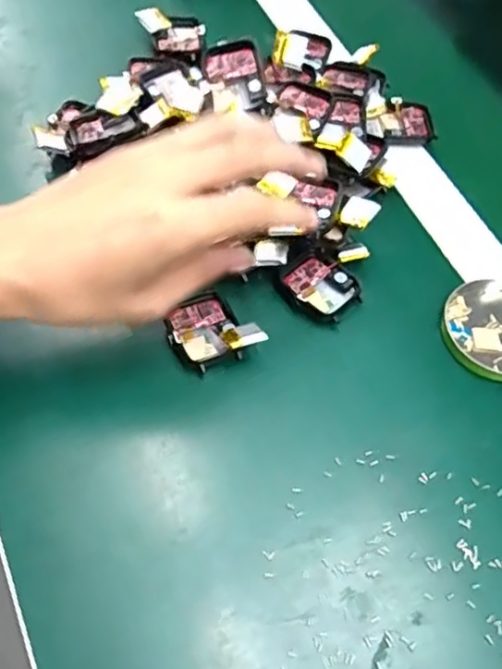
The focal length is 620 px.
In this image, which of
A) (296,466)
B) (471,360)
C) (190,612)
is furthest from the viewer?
(471,360)

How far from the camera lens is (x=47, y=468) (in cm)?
30.1

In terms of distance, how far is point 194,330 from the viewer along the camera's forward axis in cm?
35.0

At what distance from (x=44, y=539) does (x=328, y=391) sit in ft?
0.53

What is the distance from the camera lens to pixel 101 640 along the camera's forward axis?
0.26m

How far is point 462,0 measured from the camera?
1195 millimetres

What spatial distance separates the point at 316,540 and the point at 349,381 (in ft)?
0.30

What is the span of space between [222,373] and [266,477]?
2.47 inches

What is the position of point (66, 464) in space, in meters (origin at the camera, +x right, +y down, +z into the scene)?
(-0.091, 0.065, 0.304)

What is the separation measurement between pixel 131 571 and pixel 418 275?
24.2 cm

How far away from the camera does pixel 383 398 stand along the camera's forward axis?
13.42 inches

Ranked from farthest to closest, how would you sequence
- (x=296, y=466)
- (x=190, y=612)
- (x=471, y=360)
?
(x=471, y=360), (x=296, y=466), (x=190, y=612)

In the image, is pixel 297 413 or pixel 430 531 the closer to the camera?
pixel 430 531

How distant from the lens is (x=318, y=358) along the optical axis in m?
0.35

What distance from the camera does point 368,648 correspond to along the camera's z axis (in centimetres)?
26.7

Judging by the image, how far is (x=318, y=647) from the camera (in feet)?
0.87

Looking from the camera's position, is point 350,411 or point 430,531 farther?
point 350,411

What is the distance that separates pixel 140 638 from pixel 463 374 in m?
0.22

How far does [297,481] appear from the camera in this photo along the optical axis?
1.014ft

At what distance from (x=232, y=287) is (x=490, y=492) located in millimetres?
183

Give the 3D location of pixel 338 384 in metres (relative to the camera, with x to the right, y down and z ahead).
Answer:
(0.049, 0.028, 0.342)

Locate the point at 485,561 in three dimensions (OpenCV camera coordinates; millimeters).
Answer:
(115, 111, 292)

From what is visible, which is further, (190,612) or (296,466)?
(296,466)
